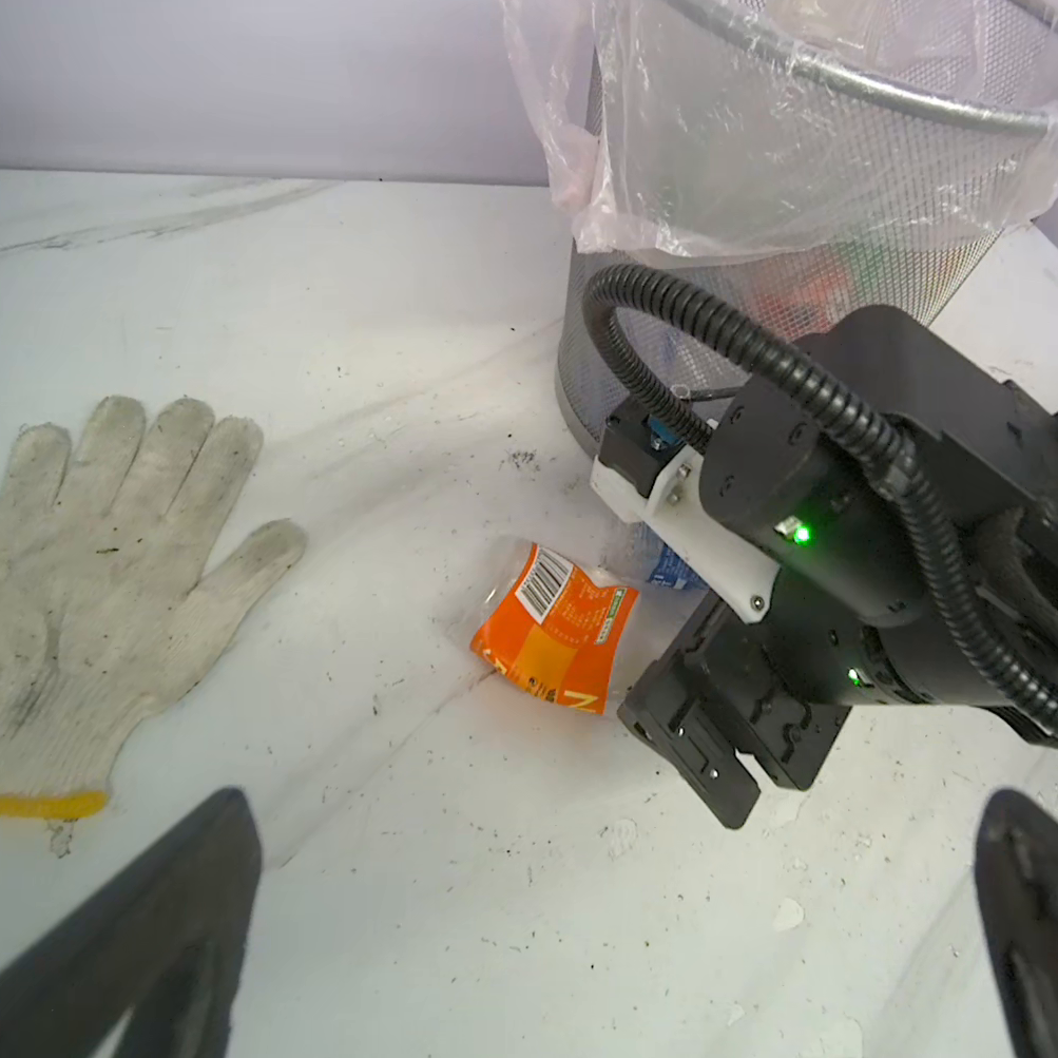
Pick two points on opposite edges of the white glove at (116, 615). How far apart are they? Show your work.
Physical size ≈ 21.9 cm
Edge pixels: (46, 818), (192, 400)
Size in the image = √((192 - 46)² + (818 - 400)²) = 443 px
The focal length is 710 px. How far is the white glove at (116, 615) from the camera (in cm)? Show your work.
Depth = focal length · physical size / size in the image = 710 · 21.9 / 443 = 35.1 cm
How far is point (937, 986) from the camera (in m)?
0.329
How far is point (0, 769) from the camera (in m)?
0.297
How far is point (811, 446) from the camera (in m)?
0.167
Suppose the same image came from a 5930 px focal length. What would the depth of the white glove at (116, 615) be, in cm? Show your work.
Depth = focal length · physical size / size in the image = 5930 · 21.9 / 443 = 293.2 cm
